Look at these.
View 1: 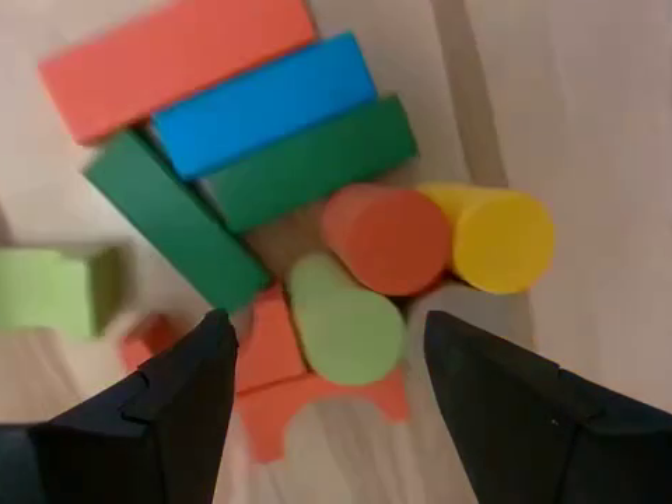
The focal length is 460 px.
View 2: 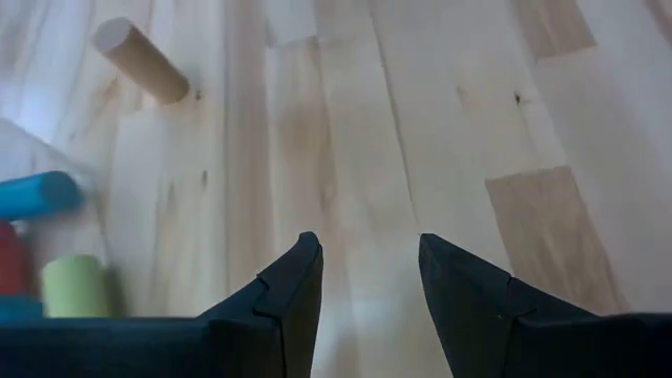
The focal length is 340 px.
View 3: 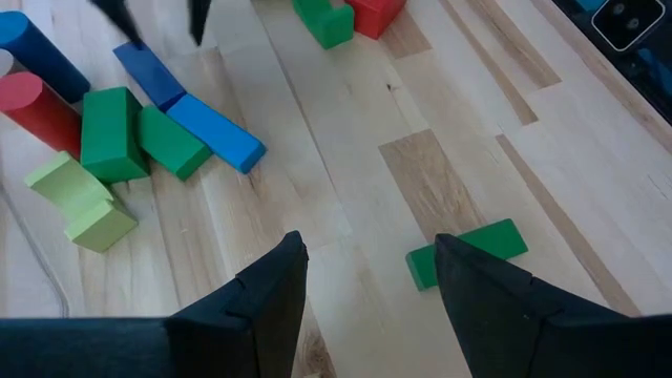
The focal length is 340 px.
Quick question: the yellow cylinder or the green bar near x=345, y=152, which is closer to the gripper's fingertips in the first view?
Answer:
the yellow cylinder
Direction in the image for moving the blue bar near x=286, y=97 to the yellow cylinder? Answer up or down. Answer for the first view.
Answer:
down
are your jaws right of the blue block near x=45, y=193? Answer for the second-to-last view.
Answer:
yes
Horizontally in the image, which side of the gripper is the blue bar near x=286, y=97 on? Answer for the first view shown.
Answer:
left
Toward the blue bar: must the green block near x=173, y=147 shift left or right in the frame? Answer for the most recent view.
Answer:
left
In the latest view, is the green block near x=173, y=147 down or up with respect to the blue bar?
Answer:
down
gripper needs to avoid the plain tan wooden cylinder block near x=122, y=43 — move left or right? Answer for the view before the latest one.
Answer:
right
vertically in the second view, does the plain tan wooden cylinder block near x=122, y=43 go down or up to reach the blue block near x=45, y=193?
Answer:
down
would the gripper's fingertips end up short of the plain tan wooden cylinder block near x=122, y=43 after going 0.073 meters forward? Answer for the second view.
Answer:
yes
